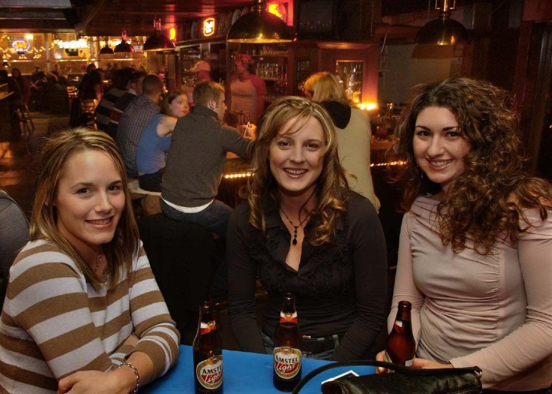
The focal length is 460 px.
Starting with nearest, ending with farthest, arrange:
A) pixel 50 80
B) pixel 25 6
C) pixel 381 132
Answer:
pixel 381 132
pixel 25 6
pixel 50 80

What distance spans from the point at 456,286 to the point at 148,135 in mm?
3063

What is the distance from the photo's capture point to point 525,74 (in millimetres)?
5742

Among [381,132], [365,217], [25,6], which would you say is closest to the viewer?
[365,217]

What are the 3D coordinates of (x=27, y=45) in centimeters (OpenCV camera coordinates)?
(-1069, -651, 1970)

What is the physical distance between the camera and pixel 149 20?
11055mm

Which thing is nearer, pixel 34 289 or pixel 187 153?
pixel 34 289

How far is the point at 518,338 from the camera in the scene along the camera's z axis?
1351 millimetres

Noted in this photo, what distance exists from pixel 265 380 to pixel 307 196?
74 cm

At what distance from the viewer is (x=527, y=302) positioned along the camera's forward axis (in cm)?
138

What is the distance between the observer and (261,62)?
719 cm

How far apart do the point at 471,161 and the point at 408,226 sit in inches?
13.0

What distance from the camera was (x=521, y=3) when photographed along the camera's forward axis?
5.66 meters

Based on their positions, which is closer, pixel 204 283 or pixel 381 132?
pixel 204 283

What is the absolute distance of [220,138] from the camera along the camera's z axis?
331cm

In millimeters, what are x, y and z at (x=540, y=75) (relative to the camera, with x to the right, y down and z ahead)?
(3256, -1495, 5637)

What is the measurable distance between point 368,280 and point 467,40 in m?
3.57

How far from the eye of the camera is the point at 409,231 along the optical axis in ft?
5.33

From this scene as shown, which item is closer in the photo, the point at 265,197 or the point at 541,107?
the point at 265,197

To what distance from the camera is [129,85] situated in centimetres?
656

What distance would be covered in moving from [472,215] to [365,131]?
1.87 m

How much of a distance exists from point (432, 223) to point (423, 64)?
845 centimetres

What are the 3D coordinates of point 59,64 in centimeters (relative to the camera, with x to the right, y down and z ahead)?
(-958, -587, 2030)
